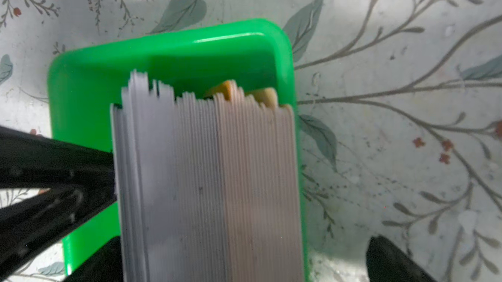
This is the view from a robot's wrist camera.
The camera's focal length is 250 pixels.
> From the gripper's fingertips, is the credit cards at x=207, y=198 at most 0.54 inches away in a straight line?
Nope.
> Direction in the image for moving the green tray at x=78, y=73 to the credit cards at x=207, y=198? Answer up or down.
down
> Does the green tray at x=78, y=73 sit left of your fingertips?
Yep.
